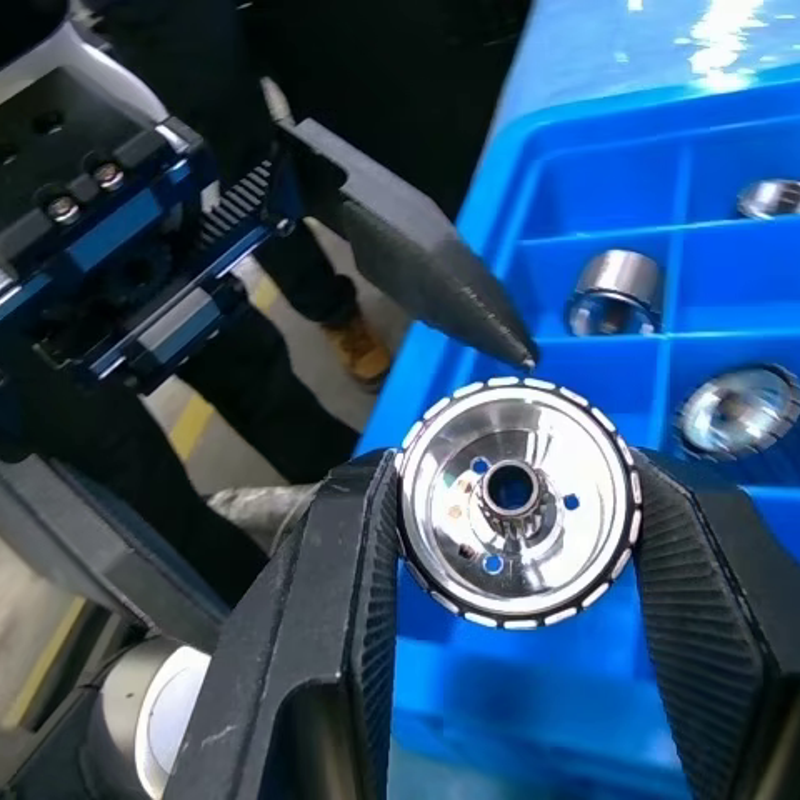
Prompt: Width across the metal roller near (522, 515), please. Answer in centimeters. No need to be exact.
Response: About 3cm, judging by the image.

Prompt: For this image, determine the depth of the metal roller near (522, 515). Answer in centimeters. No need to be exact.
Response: 9cm from the camera.

